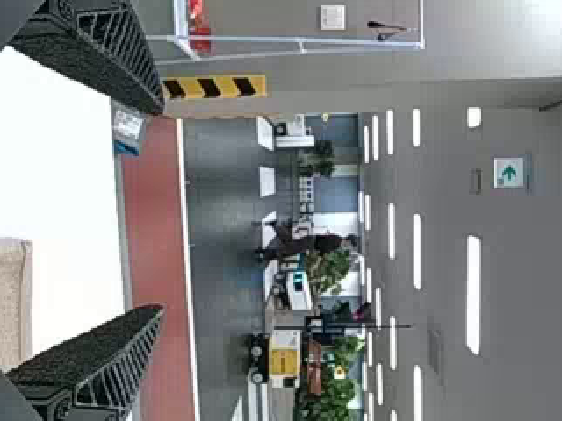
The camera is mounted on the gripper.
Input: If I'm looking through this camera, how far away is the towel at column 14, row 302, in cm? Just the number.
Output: 36
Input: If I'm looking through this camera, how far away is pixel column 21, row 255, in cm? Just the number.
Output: 37
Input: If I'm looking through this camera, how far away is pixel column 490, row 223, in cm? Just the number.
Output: 347
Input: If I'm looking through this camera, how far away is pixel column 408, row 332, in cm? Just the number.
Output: 711
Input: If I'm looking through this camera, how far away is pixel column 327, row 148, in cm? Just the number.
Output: 1240
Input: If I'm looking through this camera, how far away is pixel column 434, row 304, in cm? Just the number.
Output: 545
